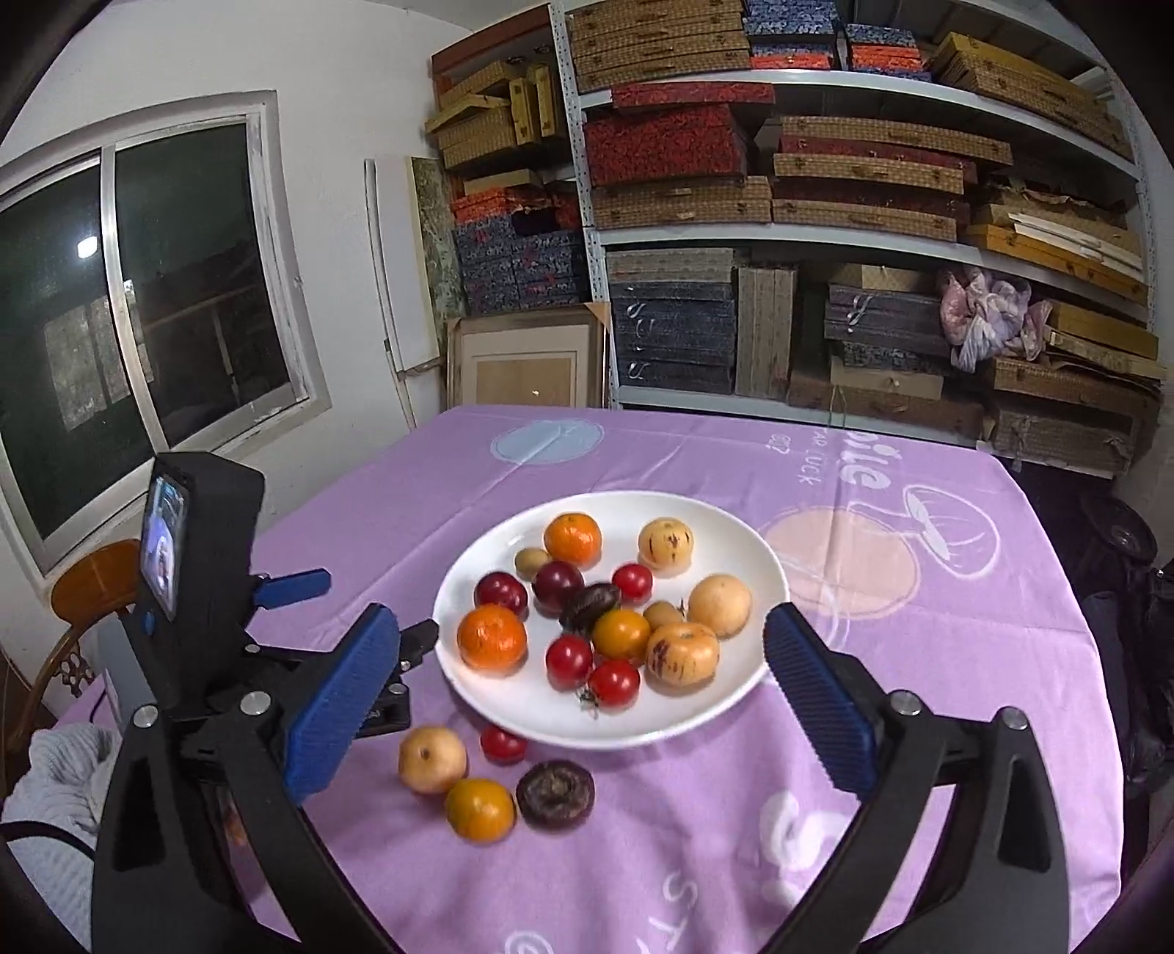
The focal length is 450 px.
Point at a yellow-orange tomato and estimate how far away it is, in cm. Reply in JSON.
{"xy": [478, 806], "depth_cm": 18.5}
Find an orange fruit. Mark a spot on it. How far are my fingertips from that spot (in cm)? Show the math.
Where the fingertips would meet: pixel (583, 608), depth ~ 12.9 cm
Orange fruit: pixel (572, 538), depth ~ 36.6 cm
Forward = object depth - fingertip depth = 36.6 - 12.9 = 23.7 cm
Right of the fingertips ~ -0.7 cm
Down from the fingertips ~ 0.7 cm
Total distance = sqrt(forward**2 + right**2 + down**2) = sqrt(23.7**2 + (-0.7)**2 + 0.7**2) = 23.7 cm
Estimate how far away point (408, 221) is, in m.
1.35
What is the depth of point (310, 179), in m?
1.02
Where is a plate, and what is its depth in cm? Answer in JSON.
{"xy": [523, 704], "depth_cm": 26.9}
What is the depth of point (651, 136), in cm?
92.0
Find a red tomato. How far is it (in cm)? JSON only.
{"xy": [569, 657], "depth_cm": 26.8}
